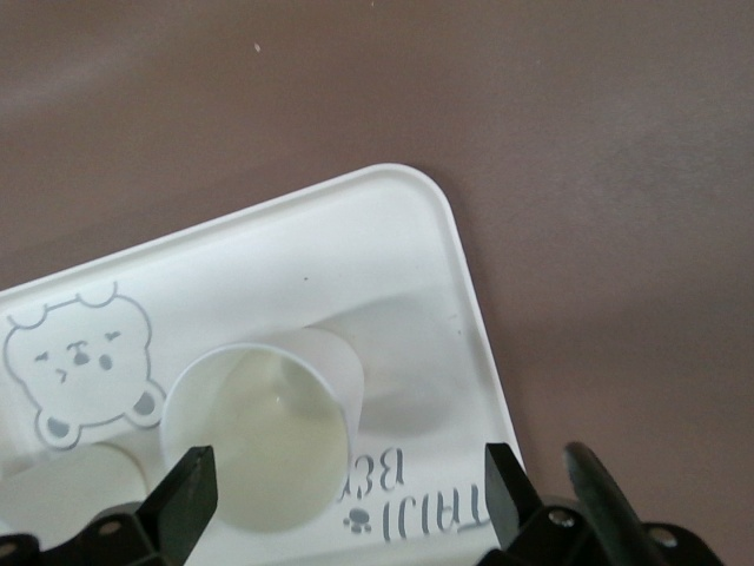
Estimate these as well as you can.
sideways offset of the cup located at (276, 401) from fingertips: Left by 1.8in
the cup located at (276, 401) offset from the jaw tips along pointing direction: 3.5in
